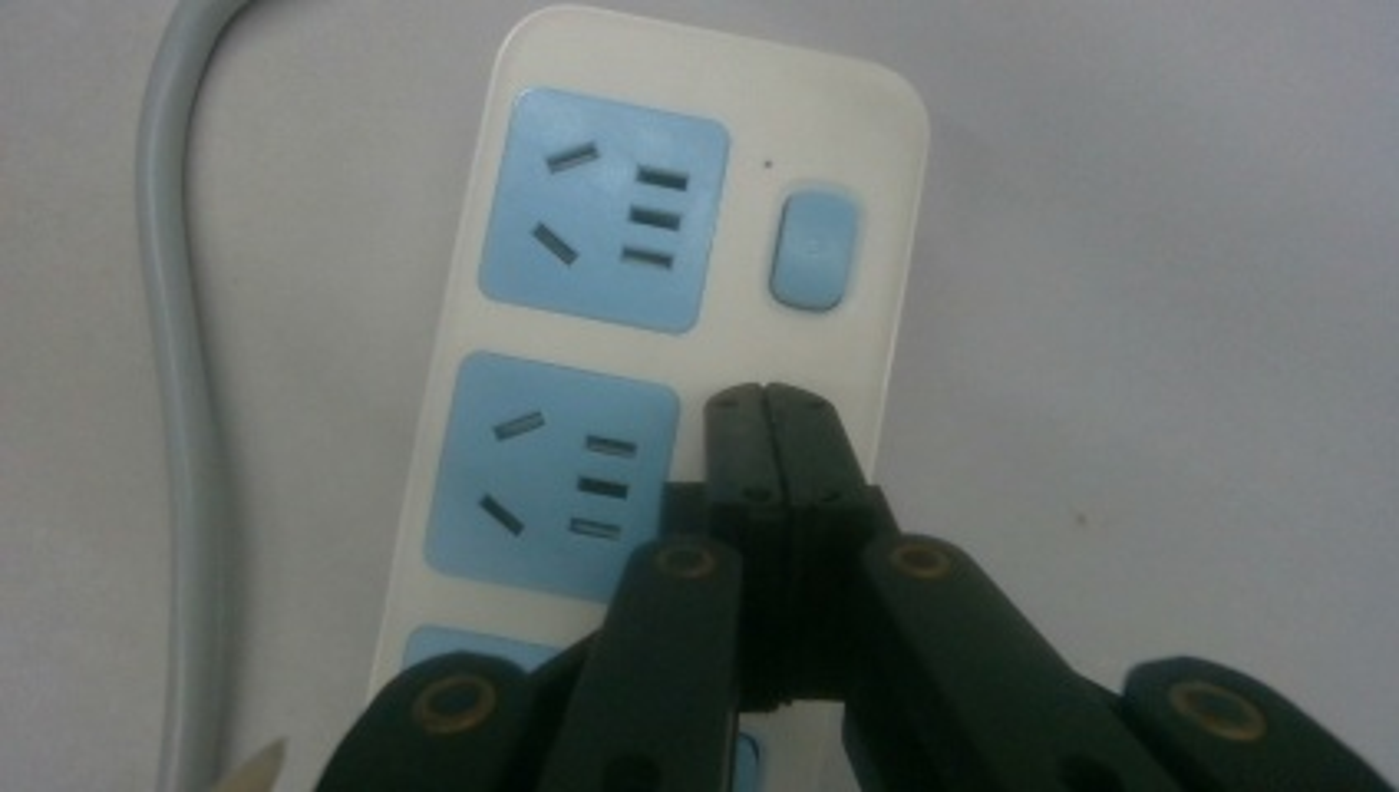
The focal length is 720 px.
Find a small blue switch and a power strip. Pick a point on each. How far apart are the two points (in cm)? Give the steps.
Small blue switch: pixel (819, 235), depth: about 11.0 cm
Power strip: pixel (697, 189), depth: about 11.1 cm
Offset across the image: about 2.0 cm
Depth offset = 11.1 - 11.0 = 0.1 cm
Distance = sqrt(offset across the image^2 + depth offset^2) = sqrt(2.0^2 + 0.1^2) = 2.0 cm
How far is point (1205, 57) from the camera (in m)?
0.144
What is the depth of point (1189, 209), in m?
0.143
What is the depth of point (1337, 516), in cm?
14.2
